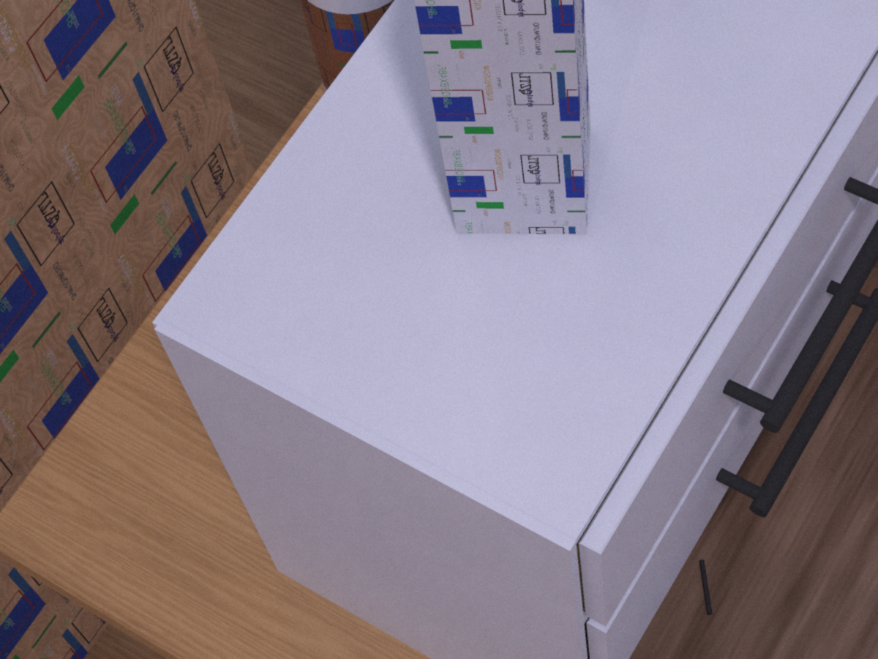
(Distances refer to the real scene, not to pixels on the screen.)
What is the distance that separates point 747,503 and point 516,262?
1.200 feet

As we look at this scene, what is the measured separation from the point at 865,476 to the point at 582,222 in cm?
39.5

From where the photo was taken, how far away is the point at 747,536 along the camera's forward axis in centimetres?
119.7

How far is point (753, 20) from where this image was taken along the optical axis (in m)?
0.98

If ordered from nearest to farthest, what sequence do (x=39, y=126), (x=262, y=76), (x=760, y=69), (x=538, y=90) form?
(x=538, y=90) < (x=760, y=69) < (x=39, y=126) < (x=262, y=76)

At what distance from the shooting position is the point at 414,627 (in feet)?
3.75

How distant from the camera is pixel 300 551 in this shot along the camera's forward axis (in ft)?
3.76

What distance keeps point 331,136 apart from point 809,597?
457mm

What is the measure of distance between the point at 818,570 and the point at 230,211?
1.684 feet

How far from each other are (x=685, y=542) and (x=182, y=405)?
420mm

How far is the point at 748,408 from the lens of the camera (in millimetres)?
1031

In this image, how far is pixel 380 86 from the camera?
38.64 inches

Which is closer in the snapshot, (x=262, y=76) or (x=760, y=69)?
(x=760, y=69)

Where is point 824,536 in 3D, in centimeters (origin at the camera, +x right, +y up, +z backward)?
(25.5, -13.7, -119.2)

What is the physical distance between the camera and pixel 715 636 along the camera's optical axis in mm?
1167

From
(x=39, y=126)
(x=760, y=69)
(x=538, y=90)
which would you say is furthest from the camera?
(x=39, y=126)

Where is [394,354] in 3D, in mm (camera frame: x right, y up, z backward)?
(-22, -13, -902)

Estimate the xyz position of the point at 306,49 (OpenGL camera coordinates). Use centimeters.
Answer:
(-19.1, 40.2, -258.6)

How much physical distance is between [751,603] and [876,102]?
0.37m

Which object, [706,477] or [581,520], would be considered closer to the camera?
[581,520]

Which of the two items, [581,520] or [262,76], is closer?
[581,520]

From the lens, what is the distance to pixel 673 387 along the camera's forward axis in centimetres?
88.7

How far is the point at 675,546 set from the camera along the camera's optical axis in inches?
40.20
